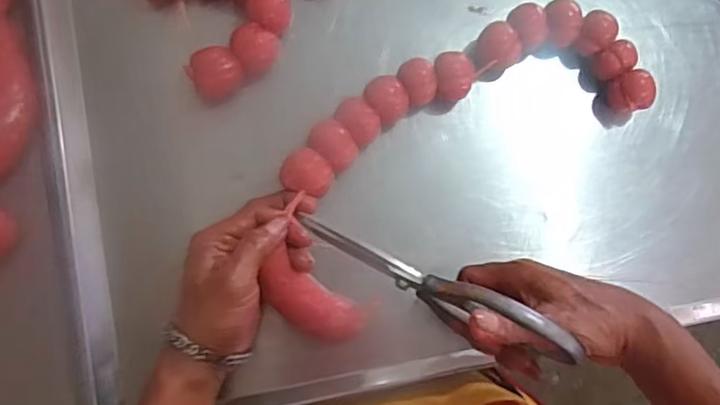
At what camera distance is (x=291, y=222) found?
42.6 cm

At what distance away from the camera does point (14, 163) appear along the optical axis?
469mm

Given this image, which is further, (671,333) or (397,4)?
(397,4)

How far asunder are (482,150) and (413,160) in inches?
2.43

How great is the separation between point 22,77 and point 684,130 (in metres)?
0.561

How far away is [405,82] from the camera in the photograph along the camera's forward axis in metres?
0.477

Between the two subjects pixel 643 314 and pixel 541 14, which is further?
pixel 541 14

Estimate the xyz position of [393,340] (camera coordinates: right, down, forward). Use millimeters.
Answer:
(46, 187, 793)

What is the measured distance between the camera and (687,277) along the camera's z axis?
1.727ft

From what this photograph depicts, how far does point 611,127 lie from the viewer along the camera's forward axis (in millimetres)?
518

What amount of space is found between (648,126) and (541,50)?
12.4 cm

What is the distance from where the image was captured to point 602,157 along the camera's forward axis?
0.519 metres

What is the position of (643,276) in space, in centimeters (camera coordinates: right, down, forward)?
(25.8, 6.7, 51.8)

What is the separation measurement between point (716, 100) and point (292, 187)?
1.298 ft

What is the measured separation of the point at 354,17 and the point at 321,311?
0.836ft

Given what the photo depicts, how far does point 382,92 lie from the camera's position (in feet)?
1.556

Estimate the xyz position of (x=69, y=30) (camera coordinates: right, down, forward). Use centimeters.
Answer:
(-22.4, -13.4, 47.8)

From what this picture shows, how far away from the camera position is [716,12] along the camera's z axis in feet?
1.760

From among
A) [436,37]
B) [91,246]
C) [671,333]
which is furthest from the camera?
[436,37]

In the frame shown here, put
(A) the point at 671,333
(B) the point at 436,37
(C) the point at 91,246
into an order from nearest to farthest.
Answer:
1. (A) the point at 671,333
2. (C) the point at 91,246
3. (B) the point at 436,37

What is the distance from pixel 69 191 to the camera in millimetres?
460

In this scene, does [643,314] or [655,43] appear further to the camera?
[655,43]

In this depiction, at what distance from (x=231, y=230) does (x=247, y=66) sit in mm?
139
